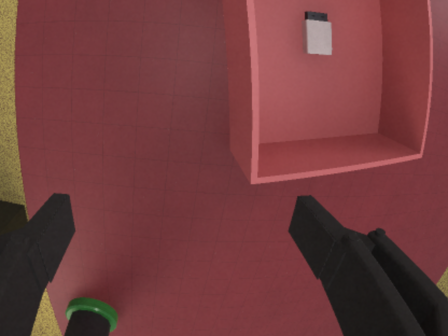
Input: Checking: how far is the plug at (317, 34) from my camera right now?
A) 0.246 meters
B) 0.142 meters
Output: A) 0.246 meters
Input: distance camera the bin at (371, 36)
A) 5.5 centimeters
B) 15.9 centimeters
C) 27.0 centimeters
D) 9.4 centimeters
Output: C) 27.0 centimeters
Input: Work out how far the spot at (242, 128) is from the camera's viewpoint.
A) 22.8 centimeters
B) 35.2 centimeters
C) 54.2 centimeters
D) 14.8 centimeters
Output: A) 22.8 centimeters
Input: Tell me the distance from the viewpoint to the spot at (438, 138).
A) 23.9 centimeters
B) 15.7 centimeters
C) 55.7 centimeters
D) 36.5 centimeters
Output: D) 36.5 centimeters
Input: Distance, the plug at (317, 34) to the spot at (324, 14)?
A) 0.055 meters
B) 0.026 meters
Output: B) 0.026 meters
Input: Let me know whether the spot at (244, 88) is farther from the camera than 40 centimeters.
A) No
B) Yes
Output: A) No
